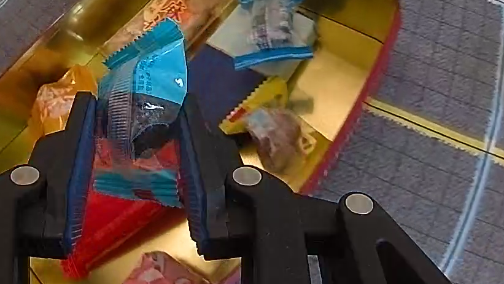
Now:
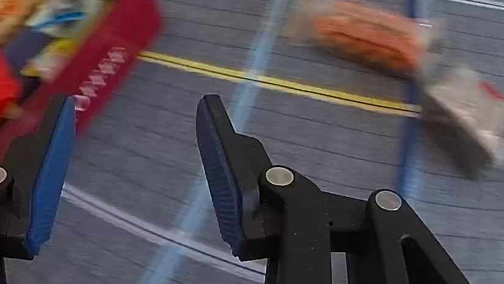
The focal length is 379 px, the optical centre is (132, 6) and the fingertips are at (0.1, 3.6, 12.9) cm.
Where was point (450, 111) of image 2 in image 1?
out of view
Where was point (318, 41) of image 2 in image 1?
out of view
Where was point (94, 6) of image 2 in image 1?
[306, 29]
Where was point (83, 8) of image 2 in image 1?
[298, 35]
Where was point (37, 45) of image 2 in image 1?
[241, 86]
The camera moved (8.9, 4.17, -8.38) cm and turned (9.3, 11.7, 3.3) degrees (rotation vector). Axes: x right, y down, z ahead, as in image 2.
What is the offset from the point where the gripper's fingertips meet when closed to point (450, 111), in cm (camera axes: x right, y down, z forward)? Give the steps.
In image 1: out of view, so can't triangulate
Estimated depth ≈ 13.5 cm
Right of the camera ≈ 16.1 cm
Down from the camera ≈ 5.3 cm
Offset = (right, down, depth) − fingertips = (16.1, 5.3, 13.5) − (0.1, 3.6, 12.9) = (16.0, 1.7, 0.6) cm
Is that point where the fingertips would close? no
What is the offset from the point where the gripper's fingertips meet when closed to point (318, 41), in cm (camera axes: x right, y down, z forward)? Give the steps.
In image 1: out of view, so can't triangulate
Estimated depth ≈ 22.8 cm
Right of the camera ≈ 12.3 cm
Down from the camera ≈ 2.3 cm
Offset = (right, down, depth) − fingertips = (12.3, 2.3, 22.8) − (0.1, 3.6, 12.9) = (12.2, -1.3, 9.9) cm
Is that point where the fingertips would close? no
